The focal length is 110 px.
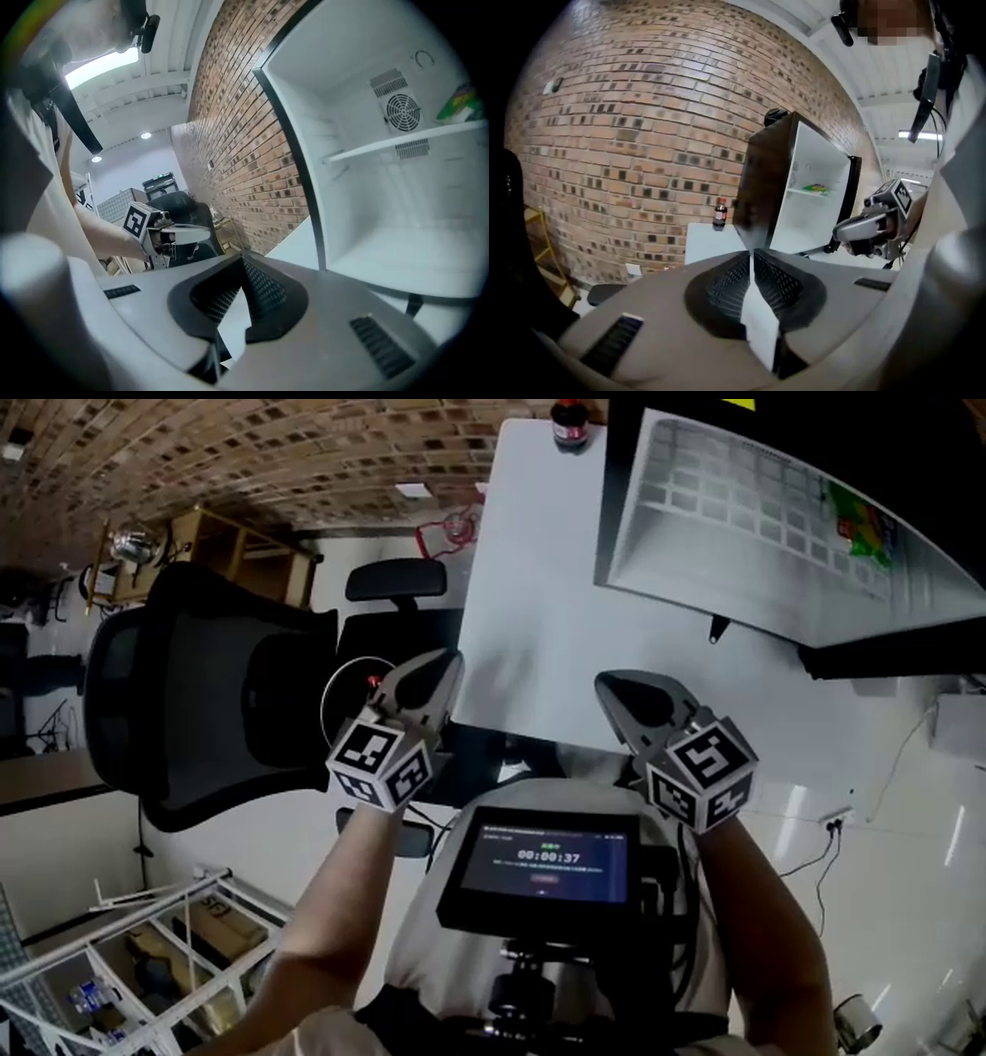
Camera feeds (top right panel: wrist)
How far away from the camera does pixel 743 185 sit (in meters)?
0.541

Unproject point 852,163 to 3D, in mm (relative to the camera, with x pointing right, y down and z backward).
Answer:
(483, -129, -420)

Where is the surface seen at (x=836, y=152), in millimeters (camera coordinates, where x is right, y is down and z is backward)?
(341, -152, -371)

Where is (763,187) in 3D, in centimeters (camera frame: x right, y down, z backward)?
(4.8, -1.3, -37.5)

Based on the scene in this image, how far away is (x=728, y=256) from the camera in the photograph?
91 mm

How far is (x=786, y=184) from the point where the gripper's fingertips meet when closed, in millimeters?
221

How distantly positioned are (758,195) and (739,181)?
0.725ft

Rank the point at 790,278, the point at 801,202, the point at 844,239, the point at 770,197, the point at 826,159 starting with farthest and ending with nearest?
the point at 801,202 > the point at 826,159 > the point at 770,197 > the point at 844,239 > the point at 790,278

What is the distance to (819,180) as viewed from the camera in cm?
56.2

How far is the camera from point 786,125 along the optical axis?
29.7 centimetres

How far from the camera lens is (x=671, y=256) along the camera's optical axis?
50.8cm

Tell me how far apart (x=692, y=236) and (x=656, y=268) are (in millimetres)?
400

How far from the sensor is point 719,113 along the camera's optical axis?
47.7cm

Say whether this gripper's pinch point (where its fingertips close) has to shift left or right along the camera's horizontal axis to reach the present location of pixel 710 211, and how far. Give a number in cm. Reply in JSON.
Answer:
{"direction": "left", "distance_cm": 20.2}

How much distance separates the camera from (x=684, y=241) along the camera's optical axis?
20.76 inches

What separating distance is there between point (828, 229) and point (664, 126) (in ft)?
2.905

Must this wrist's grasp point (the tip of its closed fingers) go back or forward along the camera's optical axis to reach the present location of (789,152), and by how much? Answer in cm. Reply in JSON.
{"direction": "forward", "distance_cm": 17.4}

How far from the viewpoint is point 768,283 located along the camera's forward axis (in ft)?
0.271

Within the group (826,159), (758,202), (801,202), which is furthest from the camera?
(801,202)

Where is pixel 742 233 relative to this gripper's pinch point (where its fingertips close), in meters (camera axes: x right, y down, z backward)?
(-0.034, 0.124, -0.361)

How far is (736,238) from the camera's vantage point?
47.7 centimetres

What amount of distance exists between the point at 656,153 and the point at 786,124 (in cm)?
51.5

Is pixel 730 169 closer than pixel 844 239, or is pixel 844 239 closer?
pixel 844 239

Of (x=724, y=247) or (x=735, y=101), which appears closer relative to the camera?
(x=724, y=247)

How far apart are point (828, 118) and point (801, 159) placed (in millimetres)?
755

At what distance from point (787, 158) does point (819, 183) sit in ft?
1.290

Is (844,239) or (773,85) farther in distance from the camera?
(773,85)
